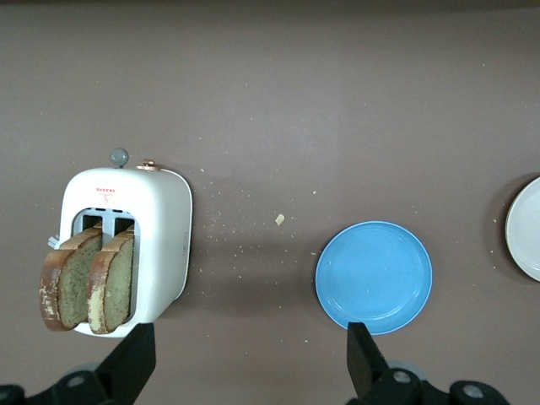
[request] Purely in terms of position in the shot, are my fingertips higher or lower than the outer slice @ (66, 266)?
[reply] In the shot, the fingertips appear lower than the outer slice @ (66, 266).
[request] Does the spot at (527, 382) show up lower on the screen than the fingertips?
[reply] Yes.
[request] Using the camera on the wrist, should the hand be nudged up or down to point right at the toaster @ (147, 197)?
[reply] Looks like up.
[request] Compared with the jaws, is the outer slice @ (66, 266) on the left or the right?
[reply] The outer slice @ (66, 266)? left.
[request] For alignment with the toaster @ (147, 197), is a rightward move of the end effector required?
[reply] no
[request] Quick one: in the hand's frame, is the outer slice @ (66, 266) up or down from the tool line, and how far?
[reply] Move 0.020 m down.
